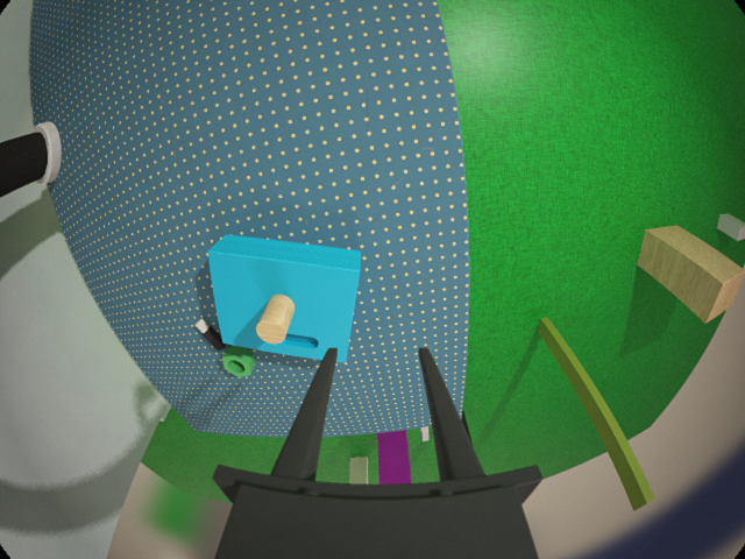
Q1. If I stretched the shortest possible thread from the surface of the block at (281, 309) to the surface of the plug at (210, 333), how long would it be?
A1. 4 cm

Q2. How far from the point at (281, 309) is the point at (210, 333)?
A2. 16 cm

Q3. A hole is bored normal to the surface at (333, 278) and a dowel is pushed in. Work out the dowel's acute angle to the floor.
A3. 90°

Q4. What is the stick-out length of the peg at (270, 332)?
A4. 4 cm

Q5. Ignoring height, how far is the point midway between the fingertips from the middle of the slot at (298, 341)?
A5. 12 cm

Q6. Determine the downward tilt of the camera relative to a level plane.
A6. 60°

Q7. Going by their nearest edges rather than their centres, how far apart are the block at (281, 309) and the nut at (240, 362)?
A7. 4 cm

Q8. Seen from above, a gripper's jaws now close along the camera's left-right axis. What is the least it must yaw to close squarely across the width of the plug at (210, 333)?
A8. 28°

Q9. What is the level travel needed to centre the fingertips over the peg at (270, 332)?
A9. 10 cm

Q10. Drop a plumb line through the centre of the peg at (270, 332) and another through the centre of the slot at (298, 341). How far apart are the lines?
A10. 4 cm

